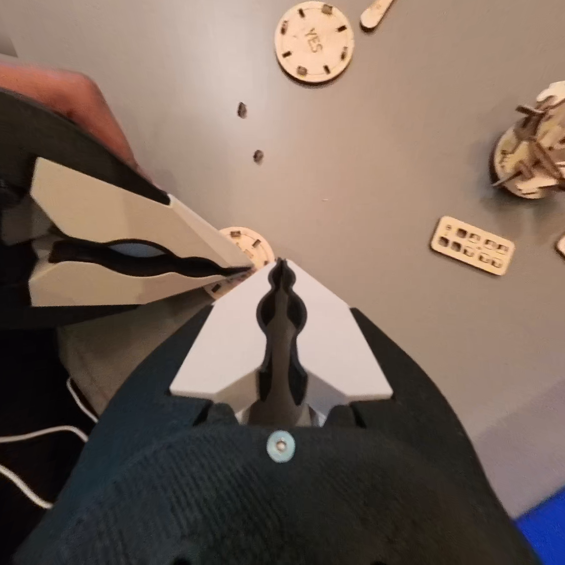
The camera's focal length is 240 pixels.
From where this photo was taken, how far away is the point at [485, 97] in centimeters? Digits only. 16.3
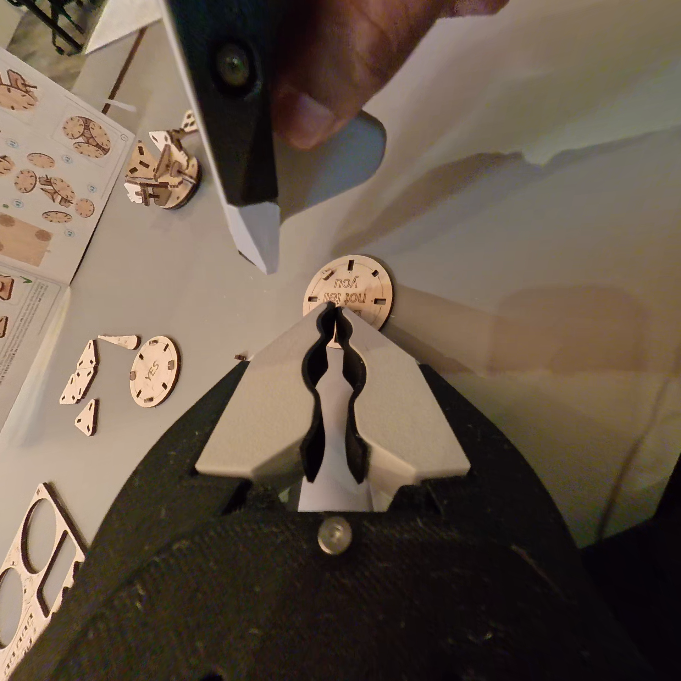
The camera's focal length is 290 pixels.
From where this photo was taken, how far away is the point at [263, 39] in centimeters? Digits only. 4.7
